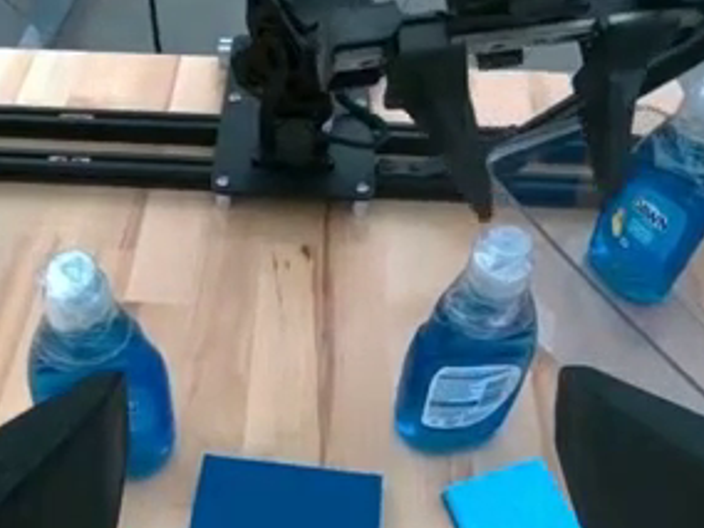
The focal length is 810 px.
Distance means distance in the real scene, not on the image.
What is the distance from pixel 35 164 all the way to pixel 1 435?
1.922 ft

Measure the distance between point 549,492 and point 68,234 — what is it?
38.0 centimetres

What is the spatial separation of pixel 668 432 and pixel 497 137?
0.613 metres

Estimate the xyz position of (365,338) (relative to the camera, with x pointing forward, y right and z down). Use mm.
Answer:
(549, 8, 51)

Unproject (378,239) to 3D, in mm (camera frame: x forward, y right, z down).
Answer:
(613, 18, -19)

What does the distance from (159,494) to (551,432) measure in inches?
9.58

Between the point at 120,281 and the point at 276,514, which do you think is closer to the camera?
the point at 276,514

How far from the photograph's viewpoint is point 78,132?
25.65 inches

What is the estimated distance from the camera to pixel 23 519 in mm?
69

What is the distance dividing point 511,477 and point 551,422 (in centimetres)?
6.2

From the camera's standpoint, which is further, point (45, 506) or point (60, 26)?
point (60, 26)

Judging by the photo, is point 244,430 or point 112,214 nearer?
point 244,430

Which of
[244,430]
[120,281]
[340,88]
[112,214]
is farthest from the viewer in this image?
[112,214]

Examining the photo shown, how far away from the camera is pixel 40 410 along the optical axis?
0.089 m

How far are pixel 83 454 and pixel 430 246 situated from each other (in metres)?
0.537

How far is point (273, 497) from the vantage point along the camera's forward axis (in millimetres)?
450

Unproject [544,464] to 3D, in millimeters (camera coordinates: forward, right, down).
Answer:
(496, 115, 121)

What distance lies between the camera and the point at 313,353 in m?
0.536

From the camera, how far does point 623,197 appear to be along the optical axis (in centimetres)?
55.5

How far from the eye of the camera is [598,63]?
370mm

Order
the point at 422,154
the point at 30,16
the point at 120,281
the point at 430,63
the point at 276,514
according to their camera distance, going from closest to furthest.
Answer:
the point at 430,63 → the point at 276,514 → the point at 120,281 → the point at 422,154 → the point at 30,16

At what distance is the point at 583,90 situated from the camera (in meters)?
0.385

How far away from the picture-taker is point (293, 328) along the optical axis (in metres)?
0.548
